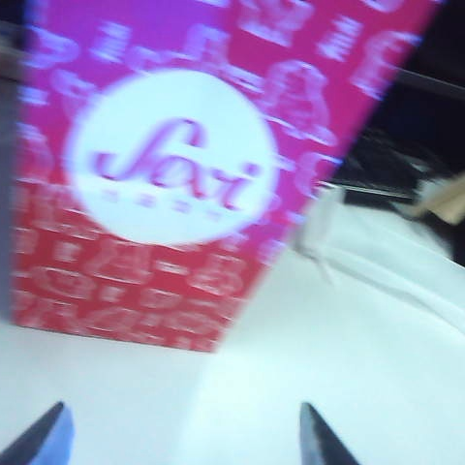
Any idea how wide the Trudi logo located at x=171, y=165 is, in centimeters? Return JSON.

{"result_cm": 8.3}

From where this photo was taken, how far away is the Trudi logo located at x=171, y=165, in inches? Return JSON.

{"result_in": 7.0}

